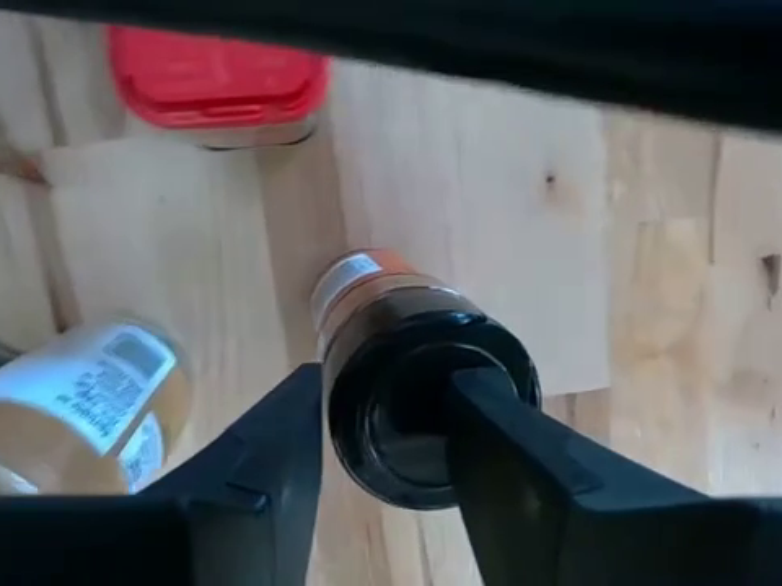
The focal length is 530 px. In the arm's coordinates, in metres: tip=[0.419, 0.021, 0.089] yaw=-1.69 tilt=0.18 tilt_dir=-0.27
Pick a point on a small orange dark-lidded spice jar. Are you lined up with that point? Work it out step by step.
Small orange dark-lidded spice jar: at (419, 399)
Going straight down, the gripper lands at: (382, 385)
Gap right in the picture ≈ 0.006 m
Gap up in the picture ≈ -0.001 m
Picture right, in the arm's axes = (cos(yaw), sin(yaw)) = (cos(-1.69), sin(-1.69)) = (-0.119, -0.993)
Picture up, in the arm's axes = (-sin(yaw), cos(yaw)) = (0.993, -0.119)
Move = gap right × picture right + gap up × picture up = 0.006 × (-0.119, -0.993) + (-0.001) × (0.993, -0.119) = (-0.002, -0.006) m
Target = tip + move = (0.419, 0.021) + (-0.002, -0.006) = (0.417, 0.015) m
Distance to move = √((-0.002)² + (-0.006)²) = 0.006 m
Lined up (within 0.02 m)? 0.006 < 0.02, so yes
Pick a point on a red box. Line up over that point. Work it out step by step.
Red box: at (220, 90)
Going straight down, the gripper lands at: (382, 385)
Gap right in the picture ≈ -0.034 m
Gap up in the picture ≈ 0.060 m
Picture right, in the arm's axes = (cos(yaw), sin(yaw)) = (cos(-1.69), sin(-1.69)) = (-0.119, -0.993)
Picture up, in the arm's axes = (-sin(yaw), cos(yaw)) = (0.993, -0.119)
Move = gap right × picture right + gap up × picture up = -0.034 × (-0.119, -0.993) + 0.060 × (0.993, -0.119) = (0.064, 0.027) m
Target = tip + move = (0.419, 0.021) + (0.064, 0.027) = (0.483, 0.048) m
Distance to move = √(0.064² + 0.027²) = 0.069 m
Already lined up (within 0.02 m)? 0.069 ≥ 0.02, so no
